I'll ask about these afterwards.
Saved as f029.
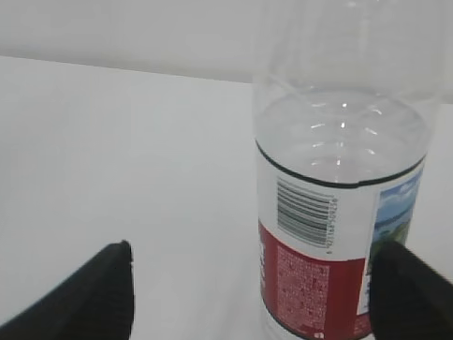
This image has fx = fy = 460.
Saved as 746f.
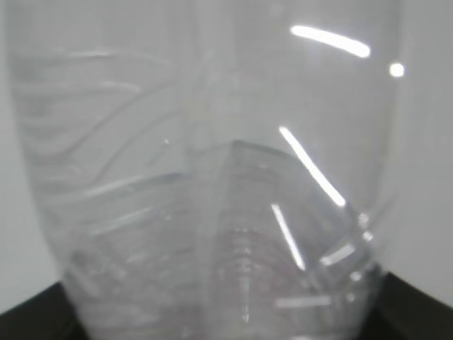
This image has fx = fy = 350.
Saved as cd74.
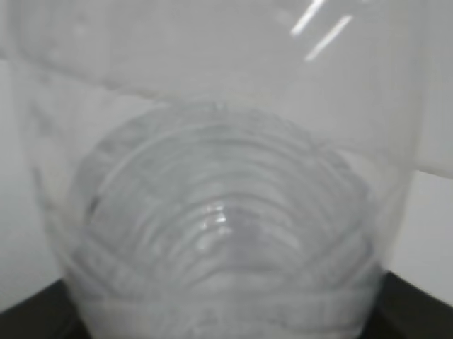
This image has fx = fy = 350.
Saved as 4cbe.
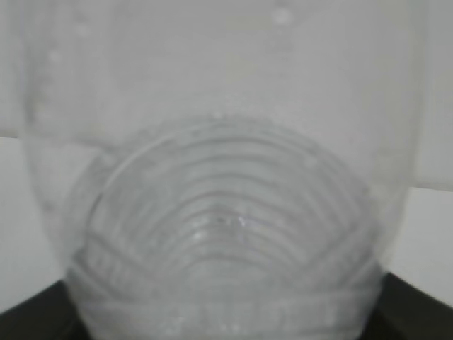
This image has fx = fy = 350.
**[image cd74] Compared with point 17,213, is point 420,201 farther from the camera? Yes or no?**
Yes

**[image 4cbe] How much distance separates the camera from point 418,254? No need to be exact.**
0.32 m

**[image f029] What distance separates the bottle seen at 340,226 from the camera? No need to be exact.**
0.15 m

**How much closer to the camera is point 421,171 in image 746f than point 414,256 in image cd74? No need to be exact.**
0.06 m

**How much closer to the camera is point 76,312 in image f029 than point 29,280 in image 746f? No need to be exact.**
0.28 m

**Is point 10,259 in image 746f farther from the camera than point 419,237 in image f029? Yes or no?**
Yes

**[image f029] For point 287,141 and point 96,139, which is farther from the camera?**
Point 96,139

